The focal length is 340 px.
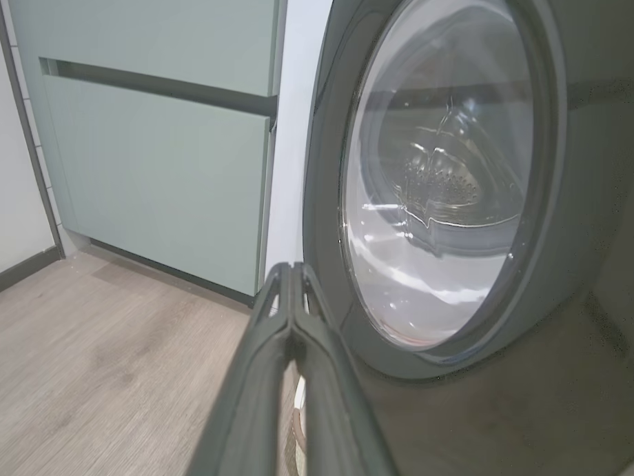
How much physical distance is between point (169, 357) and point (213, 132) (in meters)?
0.47

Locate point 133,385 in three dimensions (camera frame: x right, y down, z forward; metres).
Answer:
(-0.351, 0.283, 0.633)

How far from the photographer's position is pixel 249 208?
24.82 inches

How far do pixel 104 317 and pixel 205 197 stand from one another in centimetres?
39.9

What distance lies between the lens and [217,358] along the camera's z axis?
0.71m

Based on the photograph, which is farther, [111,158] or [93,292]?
[93,292]

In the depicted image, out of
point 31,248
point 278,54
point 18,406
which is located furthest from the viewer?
point 31,248

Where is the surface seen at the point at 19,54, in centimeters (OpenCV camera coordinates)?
(-60.6, -37.5, 63.4)

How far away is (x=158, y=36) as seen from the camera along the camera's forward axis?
519 mm

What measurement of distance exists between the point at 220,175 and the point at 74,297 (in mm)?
531

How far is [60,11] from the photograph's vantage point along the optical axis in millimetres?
551

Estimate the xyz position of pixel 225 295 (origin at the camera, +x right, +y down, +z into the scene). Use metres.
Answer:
(-0.228, 0.143, 0.843)

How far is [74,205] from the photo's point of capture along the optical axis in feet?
2.64

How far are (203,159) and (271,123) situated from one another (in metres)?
0.16

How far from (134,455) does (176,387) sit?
131 mm

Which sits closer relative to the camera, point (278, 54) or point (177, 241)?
point (278, 54)

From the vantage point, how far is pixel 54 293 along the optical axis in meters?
0.80

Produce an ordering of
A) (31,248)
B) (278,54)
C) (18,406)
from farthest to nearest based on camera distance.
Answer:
(31,248) > (18,406) > (278,54)

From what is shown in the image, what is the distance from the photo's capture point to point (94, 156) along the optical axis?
2.295 feet

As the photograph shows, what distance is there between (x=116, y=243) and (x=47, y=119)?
31.3cm

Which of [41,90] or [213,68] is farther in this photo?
[41,90]

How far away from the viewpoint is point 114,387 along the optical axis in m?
0.62

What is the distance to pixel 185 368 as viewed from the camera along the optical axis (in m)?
0.68
